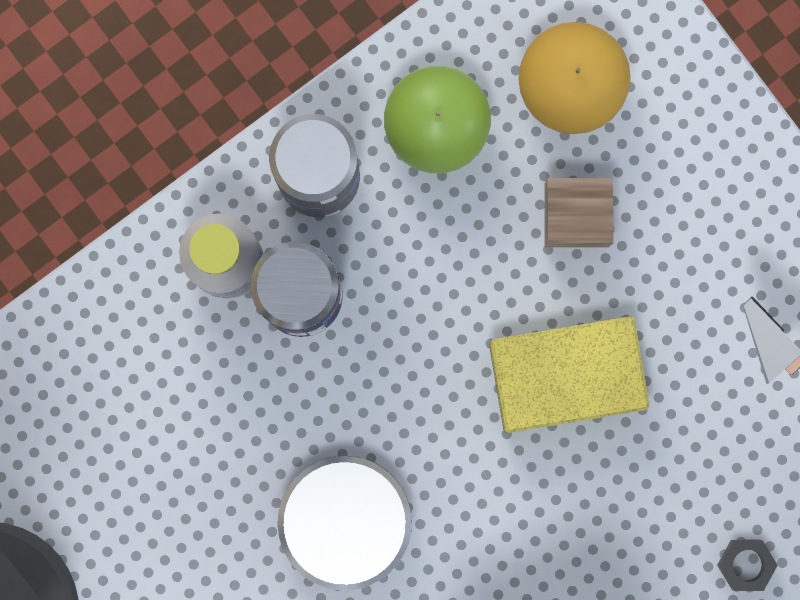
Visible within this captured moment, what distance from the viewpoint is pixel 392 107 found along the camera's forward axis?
5.917 ft

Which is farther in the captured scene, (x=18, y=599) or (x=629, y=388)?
(x=629, y=388)

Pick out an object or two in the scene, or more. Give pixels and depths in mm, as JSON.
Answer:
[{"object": "can", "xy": [344, 522], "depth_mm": 1805}]

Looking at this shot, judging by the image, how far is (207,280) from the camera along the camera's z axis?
174.6 cm

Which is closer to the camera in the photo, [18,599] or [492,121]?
[18,599]

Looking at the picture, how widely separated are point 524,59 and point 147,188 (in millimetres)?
858

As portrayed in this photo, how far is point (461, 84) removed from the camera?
179.9 cm

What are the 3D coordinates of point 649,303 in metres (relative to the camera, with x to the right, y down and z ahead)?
(0.161, 0.002, 1.847)

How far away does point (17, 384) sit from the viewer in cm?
184.4

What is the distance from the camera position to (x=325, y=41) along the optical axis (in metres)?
2.617

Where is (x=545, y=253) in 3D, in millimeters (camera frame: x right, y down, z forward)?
(94, -30, 1848)

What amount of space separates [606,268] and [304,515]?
0.253 m

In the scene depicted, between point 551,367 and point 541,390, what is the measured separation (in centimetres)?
1.6

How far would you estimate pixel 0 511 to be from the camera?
184.0 centimetres

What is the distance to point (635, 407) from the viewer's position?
180.5cm

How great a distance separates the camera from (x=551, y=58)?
1792 mm

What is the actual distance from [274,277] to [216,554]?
0.727ft
